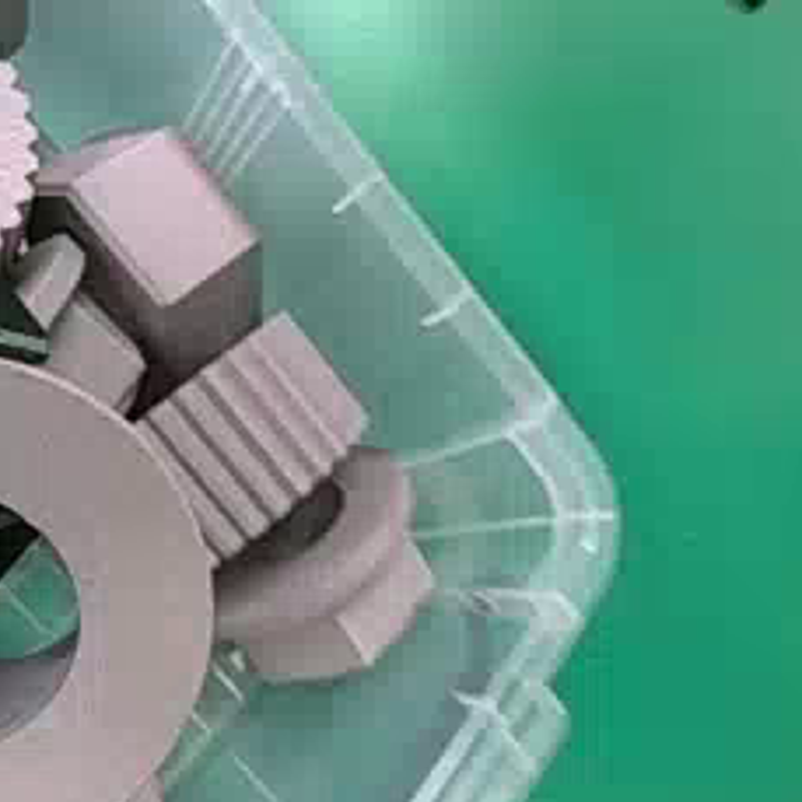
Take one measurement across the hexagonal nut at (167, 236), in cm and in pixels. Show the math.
Real span ≈ 5.8 cm
Edge pixels: (89, 290), (226, 198)
Span in pixels = sqrt((226 - 89)^2 + (290 - 198)^2) = 165 px
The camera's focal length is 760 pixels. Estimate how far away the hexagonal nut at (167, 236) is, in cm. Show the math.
Distance = focal length * real span / span in pixels = 760 * 5.8 / 165 = 26.7 cm
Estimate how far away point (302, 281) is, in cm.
28.6
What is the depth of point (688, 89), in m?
0.58
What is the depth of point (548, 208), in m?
0.48
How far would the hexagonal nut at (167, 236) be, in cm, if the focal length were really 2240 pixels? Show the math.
Distance = focal length * real span / span in pixels = 2240 * 5.8 / 165 = 78.7 cm
